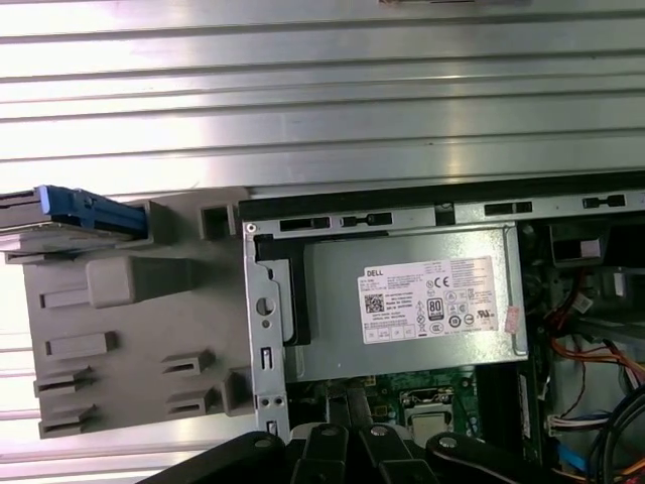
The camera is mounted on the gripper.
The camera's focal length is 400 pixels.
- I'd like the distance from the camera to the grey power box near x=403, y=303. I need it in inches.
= 8.8
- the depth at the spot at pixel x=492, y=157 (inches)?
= 15.3
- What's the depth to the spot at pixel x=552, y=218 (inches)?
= 8.7
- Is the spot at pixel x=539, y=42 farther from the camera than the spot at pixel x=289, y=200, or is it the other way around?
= spot at pixel x=539, y=42
